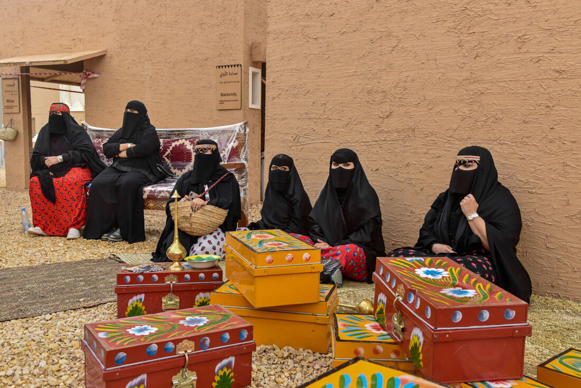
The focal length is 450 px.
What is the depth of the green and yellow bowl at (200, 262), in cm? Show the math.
Opposite edges: (184, 259), (220, 257)
Physical span ≈ 22.2 cm
Apparent span = √((220 - 184)² + (259 - 257)²) = 36 px
Distance from the camera = focal length · physical span / apparent span = 450 · 22.2 / 36 = 277.5 cm
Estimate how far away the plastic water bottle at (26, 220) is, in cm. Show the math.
Opposite edges: (23, 207), (27, 232)
Physical span ≈ 31.0 cm
Apparent span = √((27 - 23)² + (232 - 207)²) = 25 px
Distance from the camera = focal length · physical span / apparent span = 450 · 31.0 / 25 = 558.0 cm
